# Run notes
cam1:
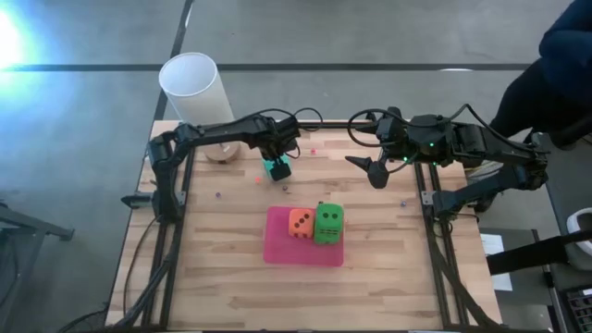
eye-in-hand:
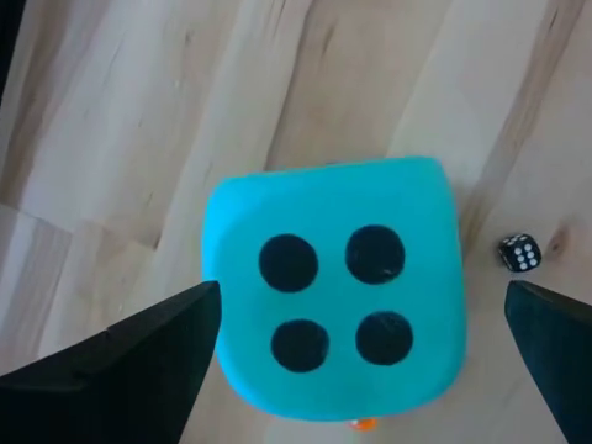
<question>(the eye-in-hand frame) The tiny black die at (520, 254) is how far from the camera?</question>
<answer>approx. 177 millimetres</answer>
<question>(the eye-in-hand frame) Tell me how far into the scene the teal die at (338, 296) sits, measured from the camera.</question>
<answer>approx. 117 millimetres</answer>
